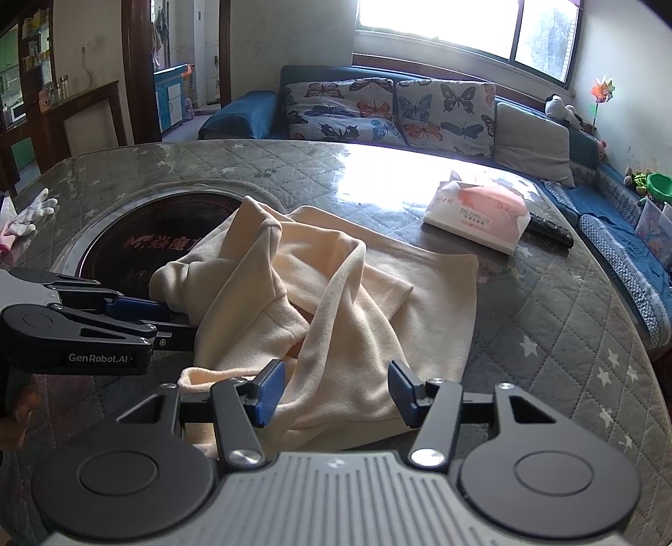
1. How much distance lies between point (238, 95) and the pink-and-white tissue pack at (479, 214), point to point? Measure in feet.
6.5 feet
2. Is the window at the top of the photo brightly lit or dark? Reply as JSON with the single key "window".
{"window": "brightly lit"}
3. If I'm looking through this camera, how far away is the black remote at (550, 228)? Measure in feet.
1.2 feet
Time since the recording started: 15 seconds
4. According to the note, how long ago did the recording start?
The recording started 15 seconds ago.
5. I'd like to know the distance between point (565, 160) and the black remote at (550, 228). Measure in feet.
6.1 feet
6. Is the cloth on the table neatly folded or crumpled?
Crumpled
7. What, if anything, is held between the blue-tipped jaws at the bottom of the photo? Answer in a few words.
Nothing; the jaws are open
